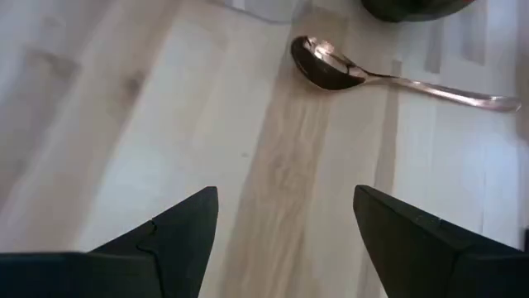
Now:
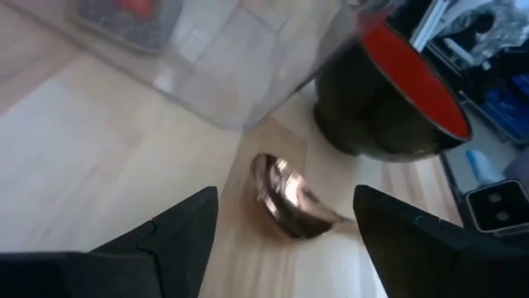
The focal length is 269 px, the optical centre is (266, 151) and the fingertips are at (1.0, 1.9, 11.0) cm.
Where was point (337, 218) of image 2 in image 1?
[369, 75]
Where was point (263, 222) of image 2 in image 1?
[306, 82]
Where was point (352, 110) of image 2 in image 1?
out of view
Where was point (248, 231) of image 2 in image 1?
[296, 88]
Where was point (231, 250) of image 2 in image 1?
[286, 100]
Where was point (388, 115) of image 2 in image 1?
out of view
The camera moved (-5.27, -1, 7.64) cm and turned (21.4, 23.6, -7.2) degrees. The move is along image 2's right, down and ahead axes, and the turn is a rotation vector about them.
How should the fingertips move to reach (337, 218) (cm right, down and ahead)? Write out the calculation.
Match in image 1: (369, 75)
Lens distortion: small
Without the rotation = (369, 75) rotated by (-21.4, -23.6, 7.2) degrees = (253, 186)
Parallax in x = 253 - 337 = -84 px
Pixels from centre = 253 - 266 = -13 px
Depth = (focal length * move right - pixels from centre * move ahead) / parallax = (269 * (-5.27) - (-13) * 7.64) / (-84) = (-1417.63 - (-99.32)) / (-84) = -1318.31 / (-84) = 15.7 cm
Right of the camera = (x - centre x) * depth / focal length = (337 - 266) * 15.7 / 269 = 4.1 cm
Down from the camera = (y - centre y) * depth / focal length = (218 - 151) * 15.7 / 269 = 3.9 cm
From the fingertips = (right, down, depth) - fingertips = (4.1, 3.9, 15.7) - (1.0, 1.9, 11.0) = (3.1, 2.0, 4.7) cm
Between the fingers? no
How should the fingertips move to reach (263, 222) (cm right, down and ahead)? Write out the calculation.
Match in image 1: (306, 82)
Lens distortion: small
Without the rotation = (306, 82) rotated by (-21.4, -23.6, 7.2) degrees = (194, 183)
Parallax in x = 194 - 263 = -69 px
Pixels from centre = 194 - 266 = -72 px
Depth = (focal length * move right - pixels from centre * move ahead) / parallax = (269 * (-5.27) - (-72) * 7.64) / (-69) = (-1417.63 - (-550.08)) / (-69) = -867.55 / (-69) = 12.6 cm
Right of the camera = (x - centre x) * depth / focal length = (263 - 266) * 12.6 / 269 = -0.1 cm
Down from the camera = (y - centre y) * depth / focal length = (222 - 151) * 12.6 / 269 = 3.3 cm
From the fingertips = (right, down, depth) - fingertips = (-0.1, 3.3, 12.6) - (1.0, 1.9, 11.0) = (-1.1, 1.4, 1.6) cm
Between the fingers? no
